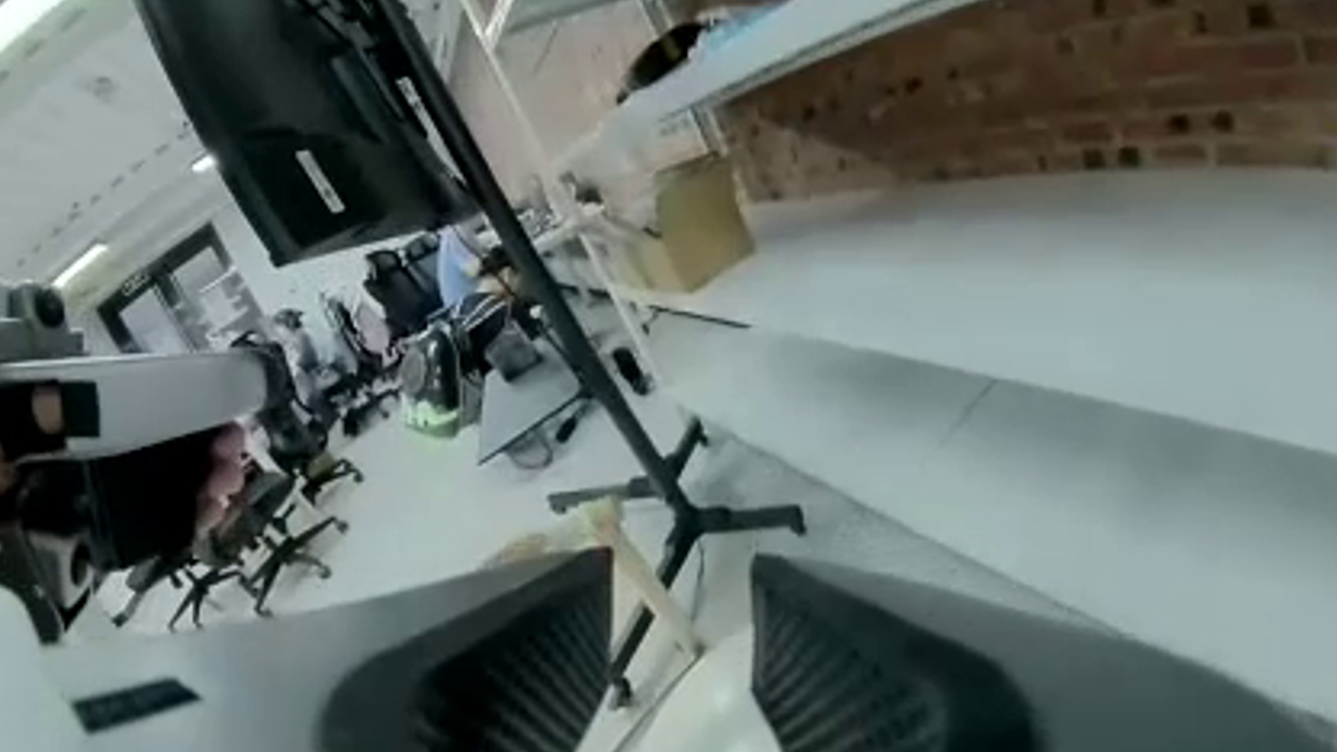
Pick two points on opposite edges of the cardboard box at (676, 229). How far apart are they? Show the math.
Actual size: about 26.3 cm
Opposite edges: (660, 174), (694, 287)
Apparent size = sqrt((694 - 660)^2 + (287 - 174)^2) = 118 px
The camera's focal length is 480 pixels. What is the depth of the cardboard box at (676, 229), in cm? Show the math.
Distance = focal length * actual size / apparent size = 480 * 26.3 / 118 = 107.0 cm
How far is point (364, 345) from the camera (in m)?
3.559
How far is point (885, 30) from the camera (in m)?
0.948
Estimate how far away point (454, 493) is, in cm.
213.7
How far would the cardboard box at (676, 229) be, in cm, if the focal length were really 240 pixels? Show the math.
Distance = focal length * actual size / apparent size = 240 * 26.3 / 118 = 53.5 cm
